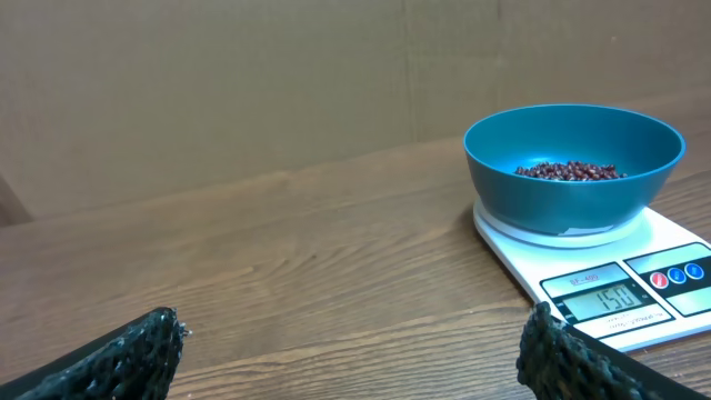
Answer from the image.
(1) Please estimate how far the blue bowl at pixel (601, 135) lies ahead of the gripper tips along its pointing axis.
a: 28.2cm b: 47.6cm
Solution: a
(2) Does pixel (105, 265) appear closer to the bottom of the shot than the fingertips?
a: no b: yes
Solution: a
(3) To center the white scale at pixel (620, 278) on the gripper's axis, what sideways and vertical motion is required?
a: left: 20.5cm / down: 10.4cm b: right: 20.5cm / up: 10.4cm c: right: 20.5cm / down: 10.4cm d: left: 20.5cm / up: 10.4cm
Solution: c
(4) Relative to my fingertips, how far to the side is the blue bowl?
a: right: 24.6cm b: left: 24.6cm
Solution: a
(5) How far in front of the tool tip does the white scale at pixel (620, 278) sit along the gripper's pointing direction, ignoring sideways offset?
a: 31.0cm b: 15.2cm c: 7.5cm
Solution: b
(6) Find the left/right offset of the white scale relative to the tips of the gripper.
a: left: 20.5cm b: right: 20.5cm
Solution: b
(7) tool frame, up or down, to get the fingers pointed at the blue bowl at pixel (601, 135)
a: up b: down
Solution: b
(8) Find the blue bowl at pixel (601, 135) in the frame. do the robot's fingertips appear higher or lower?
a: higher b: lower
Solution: b
